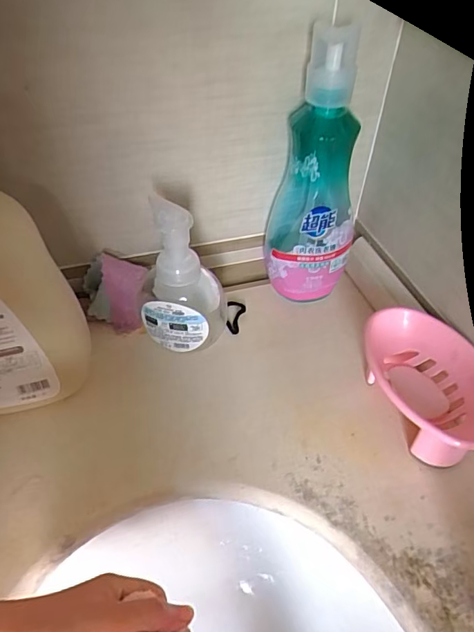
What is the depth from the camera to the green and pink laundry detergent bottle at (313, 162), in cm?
50.0
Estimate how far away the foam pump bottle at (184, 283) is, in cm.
48.3
